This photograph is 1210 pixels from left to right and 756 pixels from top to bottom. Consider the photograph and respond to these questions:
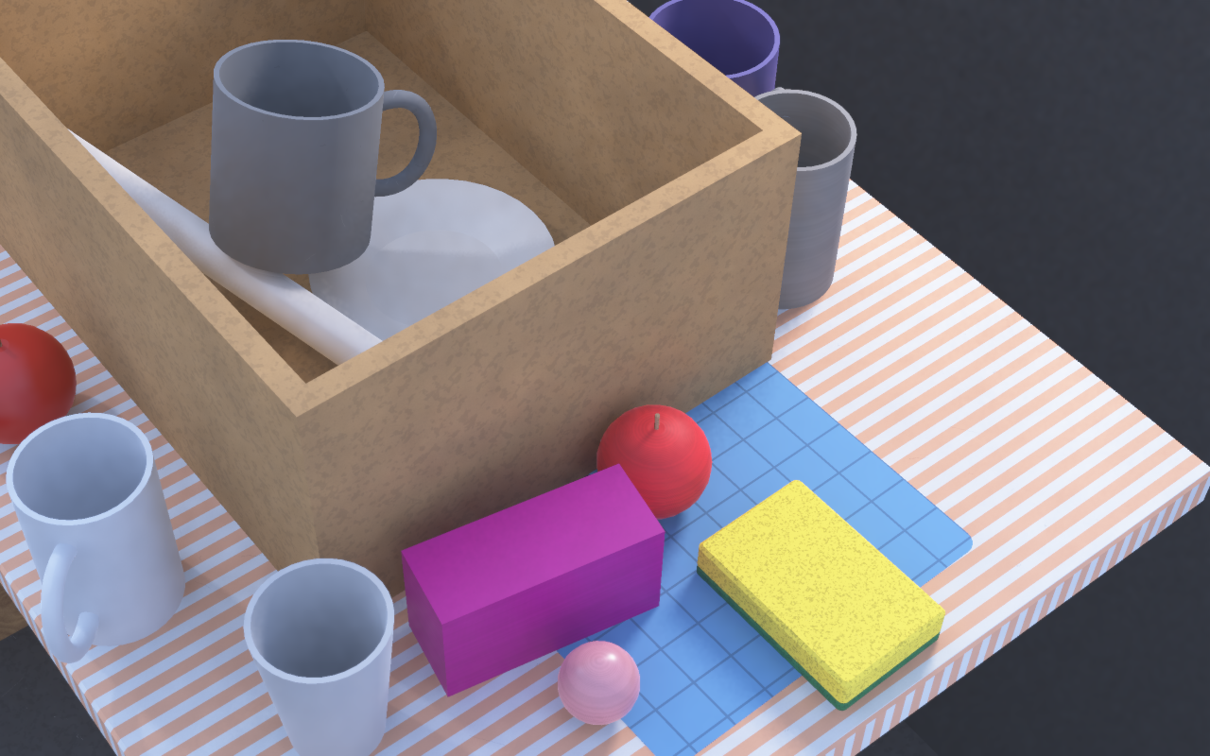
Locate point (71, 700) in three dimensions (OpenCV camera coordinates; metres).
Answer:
(-0.570, 0.345, 1.954)

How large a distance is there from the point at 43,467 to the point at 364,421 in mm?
176

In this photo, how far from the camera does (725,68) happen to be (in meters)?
1.139

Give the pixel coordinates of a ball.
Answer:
(598,682)

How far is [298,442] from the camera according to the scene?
805 mm

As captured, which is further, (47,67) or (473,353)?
(47,67)

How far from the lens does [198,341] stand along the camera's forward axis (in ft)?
2.805

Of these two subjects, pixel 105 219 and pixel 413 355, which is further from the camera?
pixel 105 219

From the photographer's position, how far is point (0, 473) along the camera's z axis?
3.214ft

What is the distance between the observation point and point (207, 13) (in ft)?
3.715

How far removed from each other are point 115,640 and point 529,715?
0.210 meters

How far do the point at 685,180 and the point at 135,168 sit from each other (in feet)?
1.352

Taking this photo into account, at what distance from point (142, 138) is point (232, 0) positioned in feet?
0.342

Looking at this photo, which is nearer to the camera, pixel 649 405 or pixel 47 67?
pixel 649 405

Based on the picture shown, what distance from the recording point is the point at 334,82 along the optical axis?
1.019 metres

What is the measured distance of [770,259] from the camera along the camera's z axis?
3.200ft

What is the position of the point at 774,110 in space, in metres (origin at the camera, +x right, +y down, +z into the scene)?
(0.097, -0.153, 1.042)

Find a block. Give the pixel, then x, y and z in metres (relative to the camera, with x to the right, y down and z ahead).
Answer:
[533, 578], at (-0.034, 0.095, 0.864)

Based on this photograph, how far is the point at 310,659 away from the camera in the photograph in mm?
875
